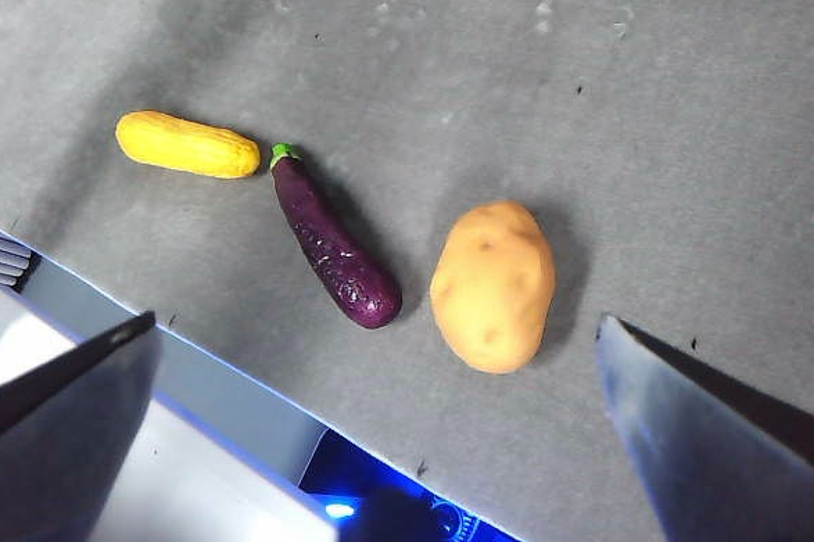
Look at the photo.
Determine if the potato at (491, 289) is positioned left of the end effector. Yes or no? no
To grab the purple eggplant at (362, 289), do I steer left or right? left
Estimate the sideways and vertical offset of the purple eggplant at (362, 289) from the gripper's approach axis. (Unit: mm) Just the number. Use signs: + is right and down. [-11, 109]
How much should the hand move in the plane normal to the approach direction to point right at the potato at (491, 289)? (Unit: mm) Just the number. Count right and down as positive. [57, 82]
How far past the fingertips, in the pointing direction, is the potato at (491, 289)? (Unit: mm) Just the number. 167
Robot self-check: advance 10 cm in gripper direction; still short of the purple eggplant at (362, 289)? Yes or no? yes
